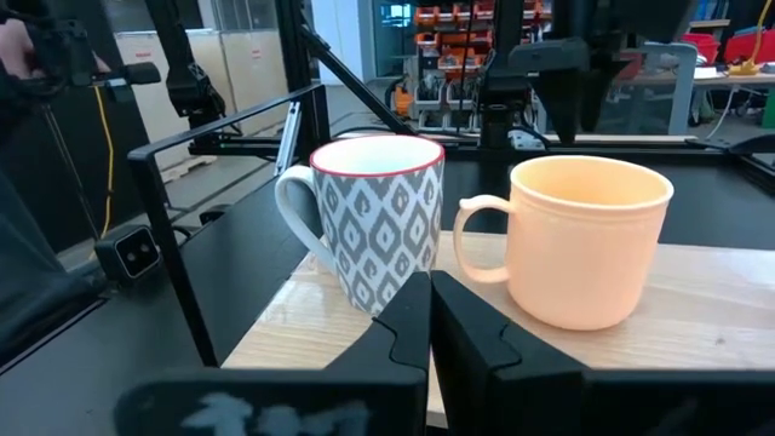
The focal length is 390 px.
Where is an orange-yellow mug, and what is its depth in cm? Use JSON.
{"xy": [585, 207], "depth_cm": 19.5}
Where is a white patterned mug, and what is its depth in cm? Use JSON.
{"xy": [372, 177], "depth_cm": 21.1}
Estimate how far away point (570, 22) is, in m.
0.342
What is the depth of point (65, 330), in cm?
32.8
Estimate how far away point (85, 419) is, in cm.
25.2
